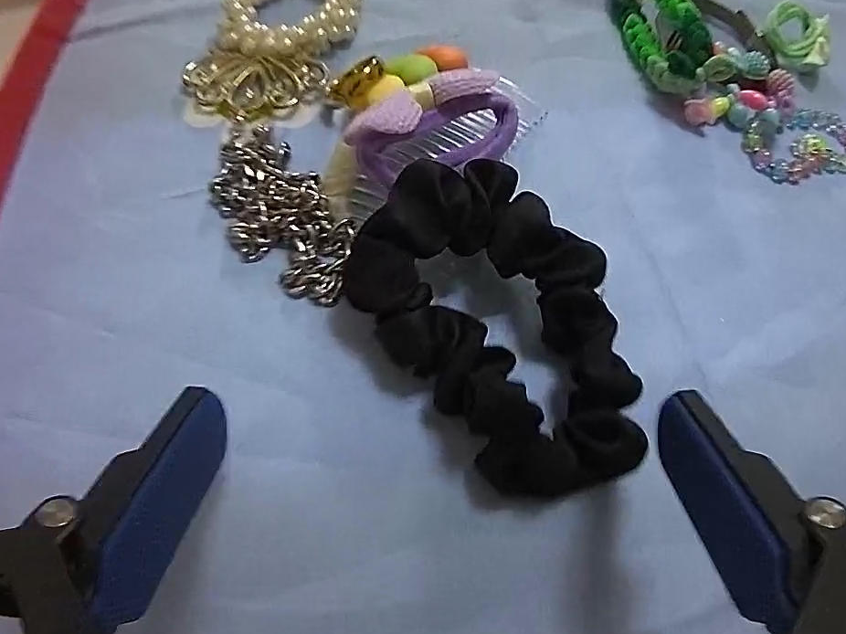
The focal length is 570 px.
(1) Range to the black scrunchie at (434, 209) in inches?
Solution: Maybe 5.5 inches.
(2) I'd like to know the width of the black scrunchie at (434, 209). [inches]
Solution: roughly 2.2 inches
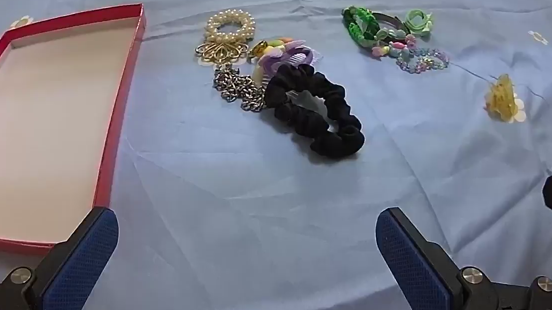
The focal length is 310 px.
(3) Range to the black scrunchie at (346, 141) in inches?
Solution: Maybe 8.6 inches.
